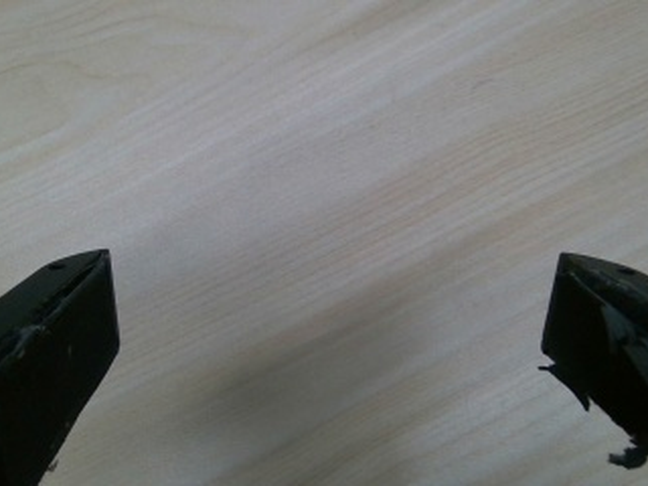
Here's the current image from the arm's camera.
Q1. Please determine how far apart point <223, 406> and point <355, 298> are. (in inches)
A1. 2.0 in

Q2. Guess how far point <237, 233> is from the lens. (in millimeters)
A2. 141 mm

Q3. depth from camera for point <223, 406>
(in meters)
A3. 0.129 m

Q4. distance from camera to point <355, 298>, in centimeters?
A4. 13.9 cm

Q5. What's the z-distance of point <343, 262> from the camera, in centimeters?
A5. 14.1 cm

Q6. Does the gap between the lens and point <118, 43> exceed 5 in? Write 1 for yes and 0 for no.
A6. 1

